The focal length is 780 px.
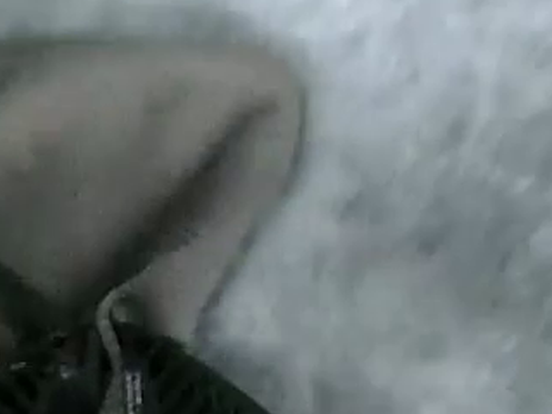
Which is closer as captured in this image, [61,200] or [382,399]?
[61,200]

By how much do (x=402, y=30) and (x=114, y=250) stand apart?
0.173 ft

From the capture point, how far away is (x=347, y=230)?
0.122 m

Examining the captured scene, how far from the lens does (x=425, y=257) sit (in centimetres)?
12.6

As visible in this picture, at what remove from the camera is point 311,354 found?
0.433ft

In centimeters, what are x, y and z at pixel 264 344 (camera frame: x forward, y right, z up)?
(13.1, -0.2, -2.3)

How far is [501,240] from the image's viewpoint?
0.410ft

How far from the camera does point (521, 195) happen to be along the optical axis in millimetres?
122

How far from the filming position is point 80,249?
4.76 inches

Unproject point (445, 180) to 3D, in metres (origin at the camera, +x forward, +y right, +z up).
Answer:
(0.120, 0.024, 0.004)

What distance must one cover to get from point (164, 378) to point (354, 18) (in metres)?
0.057

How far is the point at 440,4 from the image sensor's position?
108 millimetres

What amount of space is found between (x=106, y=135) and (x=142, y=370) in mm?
36

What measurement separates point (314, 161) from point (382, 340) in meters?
0.034

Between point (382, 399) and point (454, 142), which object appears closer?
point (454, 142)

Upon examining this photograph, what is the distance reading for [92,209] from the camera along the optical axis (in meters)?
0.118

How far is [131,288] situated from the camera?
119mm

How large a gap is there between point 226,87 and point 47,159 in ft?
0.095

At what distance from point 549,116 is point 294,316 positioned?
47 millimetres

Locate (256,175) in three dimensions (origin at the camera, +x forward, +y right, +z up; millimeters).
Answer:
(112, -3, 5)
